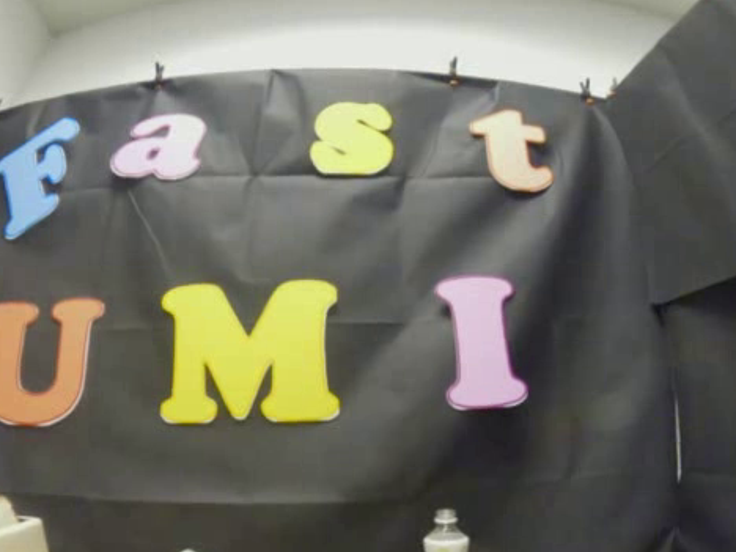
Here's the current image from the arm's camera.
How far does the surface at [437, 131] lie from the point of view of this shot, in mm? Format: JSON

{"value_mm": 1241}

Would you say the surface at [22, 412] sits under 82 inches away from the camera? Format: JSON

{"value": true}

